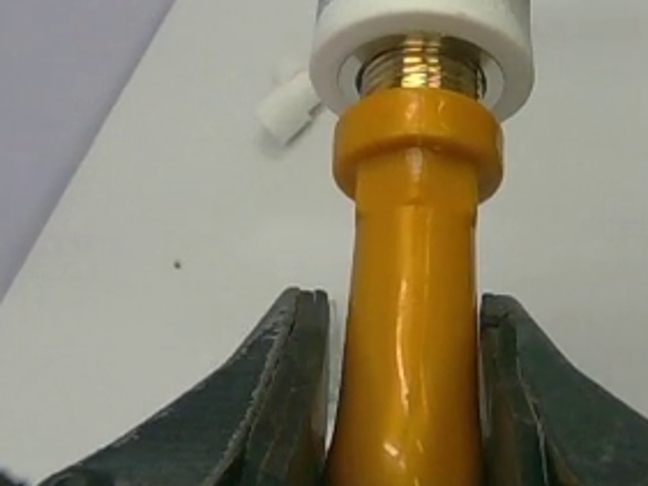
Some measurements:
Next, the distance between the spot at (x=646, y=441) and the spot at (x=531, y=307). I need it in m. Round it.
About 0.41 metres, straight-line.
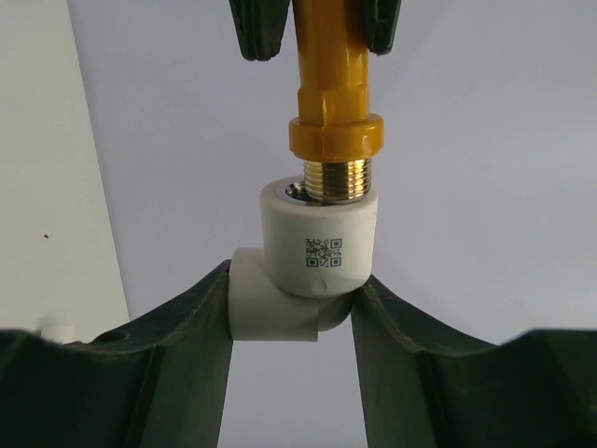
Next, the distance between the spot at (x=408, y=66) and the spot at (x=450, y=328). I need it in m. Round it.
About 0.63 metres, straight-line.
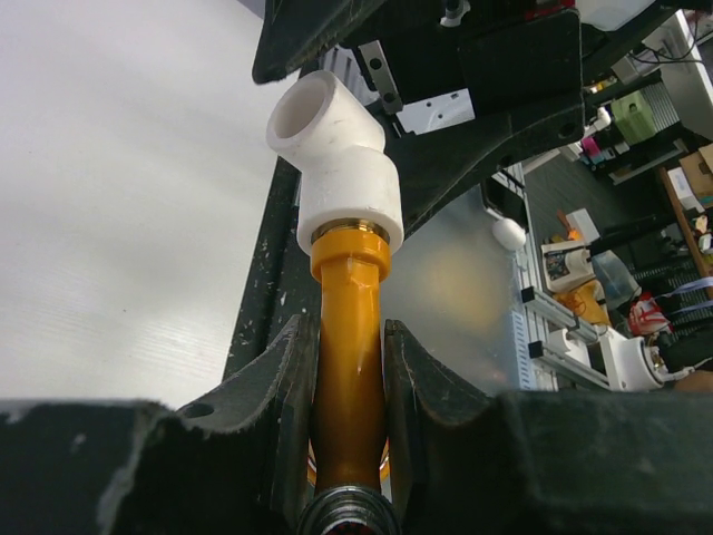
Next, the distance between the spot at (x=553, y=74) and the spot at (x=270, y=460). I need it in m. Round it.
About 0.20 metres, straight-line.
